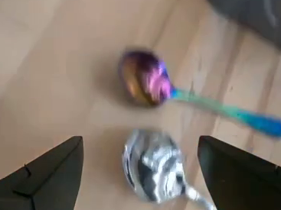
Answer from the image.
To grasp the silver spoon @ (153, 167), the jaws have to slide right.
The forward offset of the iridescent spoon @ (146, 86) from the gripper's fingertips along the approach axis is 4.6 centimetres.
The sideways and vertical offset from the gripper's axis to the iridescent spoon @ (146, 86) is 0.7 centimetres to the right and 1.4 centimetres up.
